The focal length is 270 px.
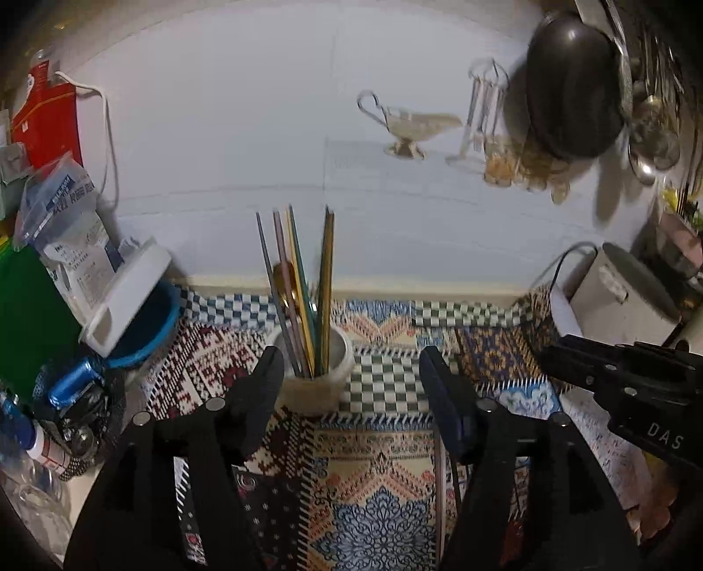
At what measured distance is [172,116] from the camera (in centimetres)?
24.2

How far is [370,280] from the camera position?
43.5 centimetres

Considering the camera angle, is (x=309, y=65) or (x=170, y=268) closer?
(x=309, y=65)

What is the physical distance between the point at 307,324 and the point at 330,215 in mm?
146

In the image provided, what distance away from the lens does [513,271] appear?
0.44 m

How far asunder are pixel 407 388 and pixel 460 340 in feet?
0.45

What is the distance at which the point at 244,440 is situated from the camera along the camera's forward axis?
6.9 centimetres

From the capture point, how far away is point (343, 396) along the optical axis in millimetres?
327

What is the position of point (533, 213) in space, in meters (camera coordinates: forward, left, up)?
(0.361, -0.298, 0.115)

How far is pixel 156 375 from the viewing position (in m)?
0.30

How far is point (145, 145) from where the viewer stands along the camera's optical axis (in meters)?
0.26

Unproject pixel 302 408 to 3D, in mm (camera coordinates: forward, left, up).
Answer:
(283, 57, -144)

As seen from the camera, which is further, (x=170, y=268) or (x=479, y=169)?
(x=170, y=268)

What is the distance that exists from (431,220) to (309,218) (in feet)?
0.57

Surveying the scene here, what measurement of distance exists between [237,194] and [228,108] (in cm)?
12.0

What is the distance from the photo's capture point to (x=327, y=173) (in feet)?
1.05

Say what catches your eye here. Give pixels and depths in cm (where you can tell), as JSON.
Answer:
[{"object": "green box", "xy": [31, 316]}, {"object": "black cable", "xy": [559, 264]}, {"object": "tiled white wall", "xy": [264, 132], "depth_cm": 27.8}, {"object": "gold spoon", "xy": [278, 275], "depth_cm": 27.8}, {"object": "dark pan", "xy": [571, 88]}, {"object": "white cup", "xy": [317, 382], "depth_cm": 24.5}]

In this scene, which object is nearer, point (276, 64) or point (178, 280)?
point (276, 64)
